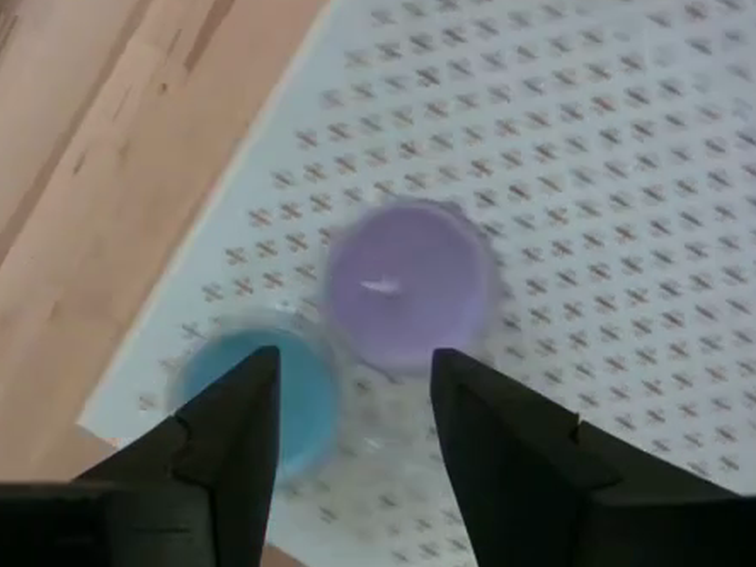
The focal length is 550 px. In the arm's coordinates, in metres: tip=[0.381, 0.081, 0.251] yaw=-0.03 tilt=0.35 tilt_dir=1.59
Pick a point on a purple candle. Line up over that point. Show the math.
Purple candle: at (411, 300)
Spot straight below the gripper: (345, 348)
Gap right in the picture: about 0.020 m
Gap up in the picture: about 0.015 m
Picture right, in the arm's axes = (cos(yaw), sin(yaw)) = (cos(-0.03), sin(-0.03)) = (1.000, -0.030)
Picture up, in the arm's axes = (-sin(yaw), cos(yaw)) = (0.030, 1.000)
Move = gap right * picture right + gap up * picture up = 0.020 * (1.000, -0.030) + 0.015 * (0.030, 1.000) = (0.020, 0.014) m
Goal = tip + move = (0.381, 0.081) + (0.020, 0.014) = (0.401, 0.095) m
Distance to move = sqrt(0.020^2 + 0.014^2) = 0.024 m
Lined up already (within 0.02 m)? 0.024 >= 0.02, so no
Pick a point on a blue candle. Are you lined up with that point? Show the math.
Blue candle: at (309, 402)
Spot straight below the gripper: (345, 348)
Gap right in the picture: about -0.012 m
Gap up in the picture: about -0.016 m
Picture right, in the arm's axes = (cos(yaw), sin(yaw)) = (cos(-0.03), sin(-0.03)) = (1.000, -0.030)
Picture up, in the arm's axes = (-sin(yaw), cos(yaw)) = (0.030, 1.000)
Move = gap right * picture right + gap up * picture up = -0.012 * (1.000, -0.030) + (-0.016) * (0.030, 1.000) = (-0.012, -0.016) m
Goal = tip + move = (0.381, 0.081) + (-0.012, -0.016) = (0.369, 0.065) m
Distance to move = sqrt((-0.012)^2 + (-0.016)^2) = 0.02000 m
Lined up (within 0.02 m)? 0.02000 >= 0.02, so no
